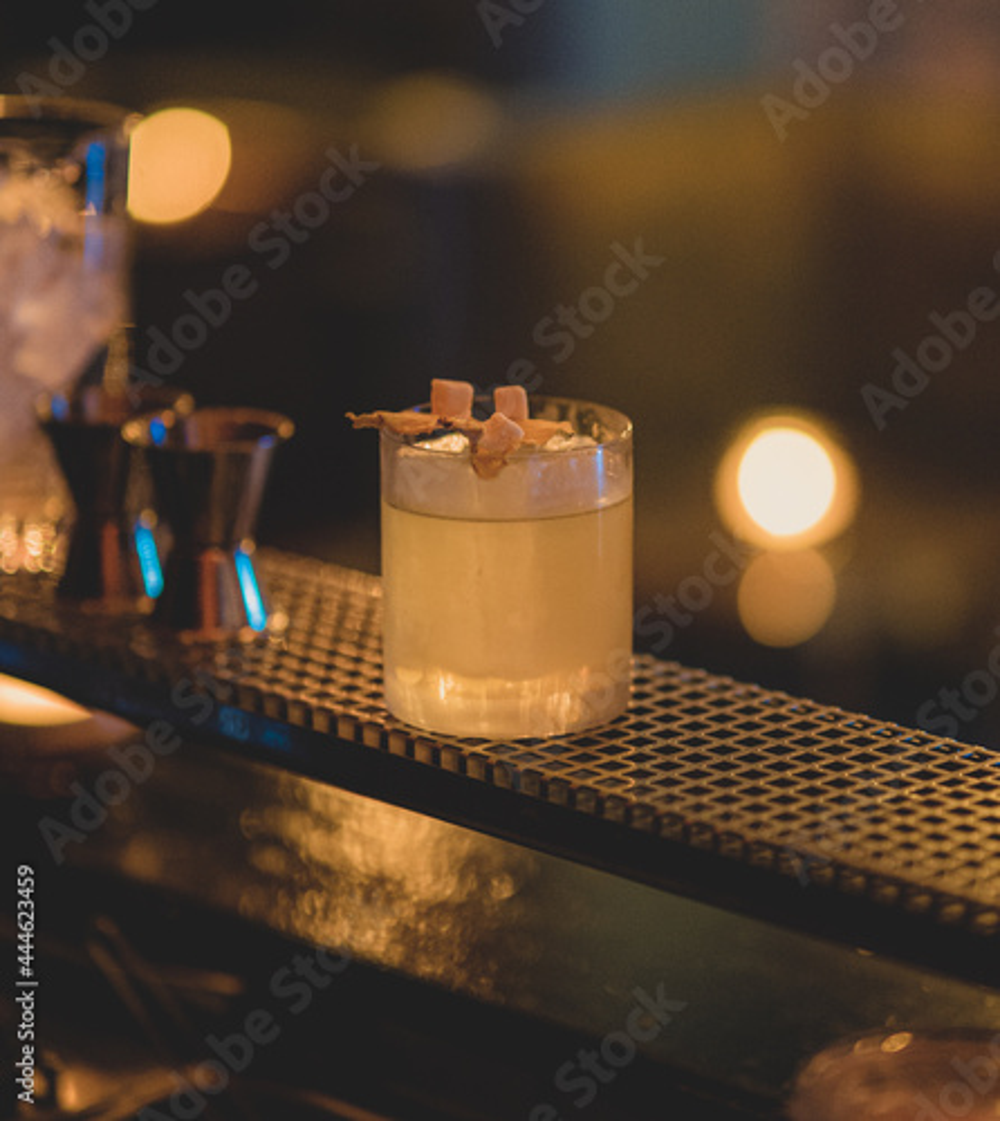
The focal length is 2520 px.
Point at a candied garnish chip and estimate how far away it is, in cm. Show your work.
Location: (467, 424)
Edges: (348, 413), (570, 433)
Span in pixels = √((570 − 348)² + (433 − 413)²) = 223 px
Physical span ≈ 6.8 cm
Depth = focal length × physical span / span in pixels = 2520 × 6.8 / 223 = 76.8 cm
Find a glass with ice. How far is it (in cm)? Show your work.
Location: (507, 577)
Edges: (489, 734), (539, 397)
Span in pixels = √((539 − 489)² + (734 − 397)²) = 341 px
Physical span ≈ 10.4 cm
Depth = focal length × physical span / span in pixels = 2520 × 10.4 / 341 = 76.9 cm
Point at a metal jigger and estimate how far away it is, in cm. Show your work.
Location: (211, 514)
Edges: (209, 409), (214, 637)
Span in pixels = √((214 − 209)² + (637 − 409)²) = 228 px
Physical span ≈ 7.9 cm
Depth = focal length × physical span / span in pixels = 2520 × 7.9 / 228 = 87.3 cm
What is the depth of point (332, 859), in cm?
93.0
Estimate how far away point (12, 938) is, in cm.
92.6
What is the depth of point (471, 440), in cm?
76.6
